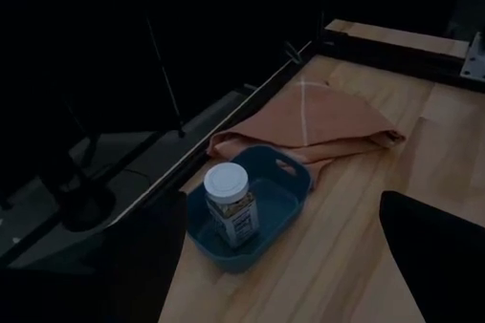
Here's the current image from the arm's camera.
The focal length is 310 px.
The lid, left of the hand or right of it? left
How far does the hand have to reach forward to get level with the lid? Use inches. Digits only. 7.3
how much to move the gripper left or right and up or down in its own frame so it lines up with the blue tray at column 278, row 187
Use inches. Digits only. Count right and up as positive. 0.7, -5.3
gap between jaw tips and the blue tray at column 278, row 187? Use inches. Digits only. 12.7
